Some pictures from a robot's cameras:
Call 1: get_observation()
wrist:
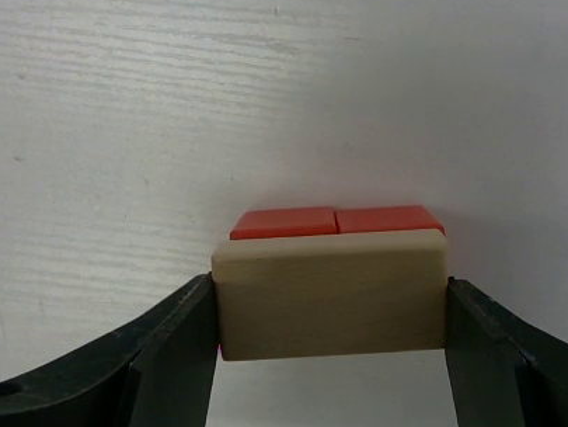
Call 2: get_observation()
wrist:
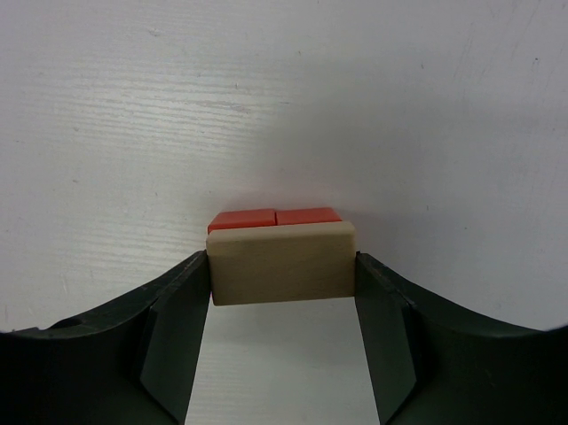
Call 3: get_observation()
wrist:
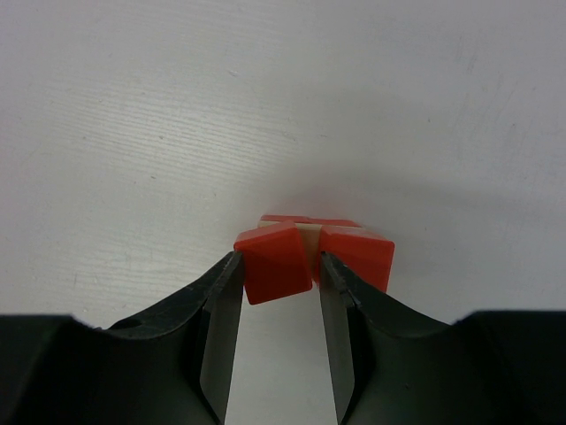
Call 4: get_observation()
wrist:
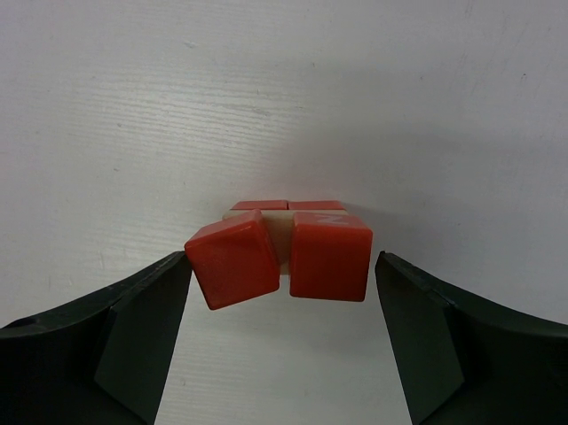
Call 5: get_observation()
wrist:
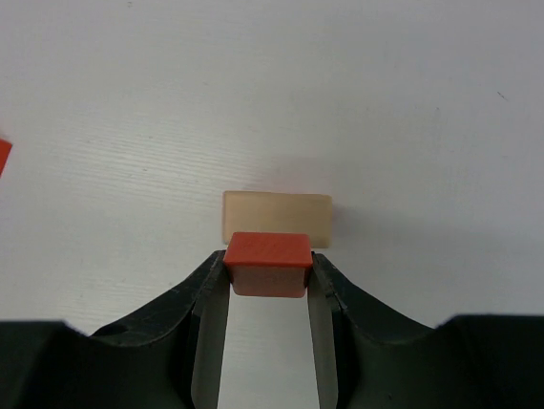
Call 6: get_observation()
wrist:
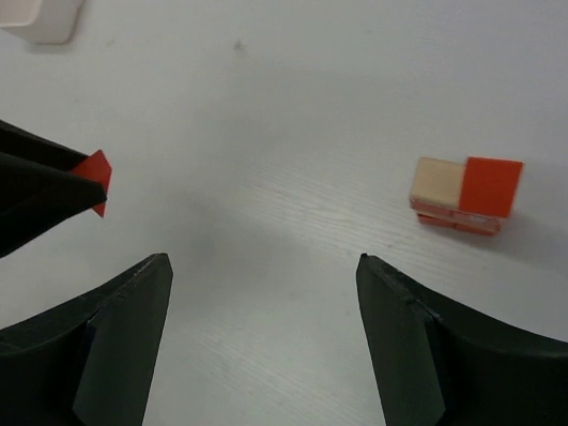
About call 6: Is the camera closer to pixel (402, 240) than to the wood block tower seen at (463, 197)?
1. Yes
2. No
2
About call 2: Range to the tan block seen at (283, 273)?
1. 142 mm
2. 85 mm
1
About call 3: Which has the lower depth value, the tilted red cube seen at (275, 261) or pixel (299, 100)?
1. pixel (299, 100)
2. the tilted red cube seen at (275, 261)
2
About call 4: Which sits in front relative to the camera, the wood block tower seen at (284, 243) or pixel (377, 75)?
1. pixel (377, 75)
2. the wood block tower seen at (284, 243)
2
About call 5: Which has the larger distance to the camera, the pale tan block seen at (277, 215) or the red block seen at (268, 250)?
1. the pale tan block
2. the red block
1
